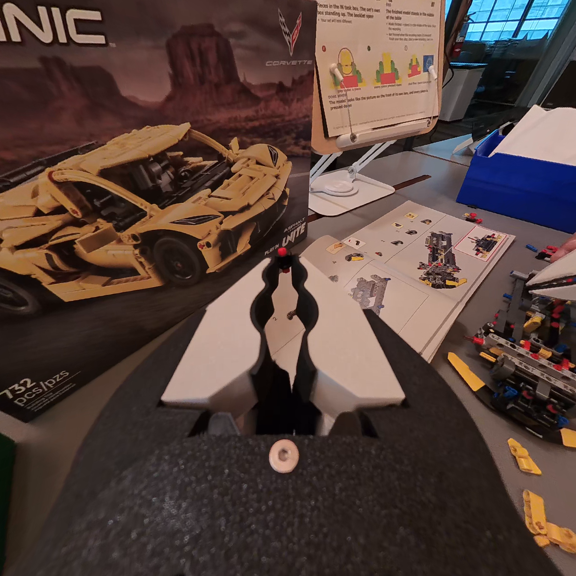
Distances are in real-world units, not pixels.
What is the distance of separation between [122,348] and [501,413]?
35.6cm

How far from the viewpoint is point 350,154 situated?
8.321 ft

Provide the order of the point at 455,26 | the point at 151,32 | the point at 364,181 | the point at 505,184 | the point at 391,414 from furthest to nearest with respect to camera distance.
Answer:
1. the point at 455,26
2. the point at 364,181
3. the point at 505,184
4. the point at 151,32
5. the point at 391,414

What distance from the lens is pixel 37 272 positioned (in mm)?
163

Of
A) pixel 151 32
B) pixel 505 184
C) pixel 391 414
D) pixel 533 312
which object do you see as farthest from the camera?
pixel 505 184

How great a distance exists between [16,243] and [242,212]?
0.182m

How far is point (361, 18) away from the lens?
337 mm

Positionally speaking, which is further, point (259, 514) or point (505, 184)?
point (505, 184)

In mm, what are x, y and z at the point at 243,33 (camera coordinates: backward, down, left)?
(-195, -205, 36)

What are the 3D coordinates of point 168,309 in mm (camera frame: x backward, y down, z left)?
(-258, 23, 128)

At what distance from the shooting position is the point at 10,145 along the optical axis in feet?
0.431

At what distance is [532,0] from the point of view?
414.8 centimetres

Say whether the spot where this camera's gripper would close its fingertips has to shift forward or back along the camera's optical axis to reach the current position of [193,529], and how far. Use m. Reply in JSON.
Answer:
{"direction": "back", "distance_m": 0.112}

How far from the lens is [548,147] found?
0.479m

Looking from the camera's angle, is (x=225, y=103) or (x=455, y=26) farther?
(x=455, y=26)

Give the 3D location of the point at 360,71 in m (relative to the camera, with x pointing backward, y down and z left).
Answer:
(-0.357, -0.320, -0.108)

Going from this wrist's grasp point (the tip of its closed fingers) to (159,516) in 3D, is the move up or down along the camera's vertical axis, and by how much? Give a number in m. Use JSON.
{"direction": "down", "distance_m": 0.054}

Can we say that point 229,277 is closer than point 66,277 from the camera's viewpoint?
No

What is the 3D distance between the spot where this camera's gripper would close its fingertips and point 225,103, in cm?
16.4

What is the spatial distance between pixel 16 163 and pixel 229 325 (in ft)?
0.534

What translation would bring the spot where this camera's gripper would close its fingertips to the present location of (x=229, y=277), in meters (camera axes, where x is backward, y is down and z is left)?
(-0.155, 0.001, 0.075)

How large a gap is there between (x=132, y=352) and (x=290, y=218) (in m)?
0.255

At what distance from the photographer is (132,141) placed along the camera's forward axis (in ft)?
0.560

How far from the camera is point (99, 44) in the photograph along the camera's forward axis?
0.459ft

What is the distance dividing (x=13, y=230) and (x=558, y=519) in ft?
1.314

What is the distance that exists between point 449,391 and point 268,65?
0.288 metres

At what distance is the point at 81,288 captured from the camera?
0.187 metres
